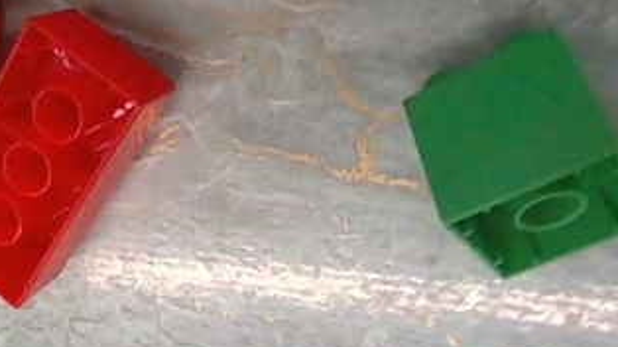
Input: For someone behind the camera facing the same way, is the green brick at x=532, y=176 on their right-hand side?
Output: Yes
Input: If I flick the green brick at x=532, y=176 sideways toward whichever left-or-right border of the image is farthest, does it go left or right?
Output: Left
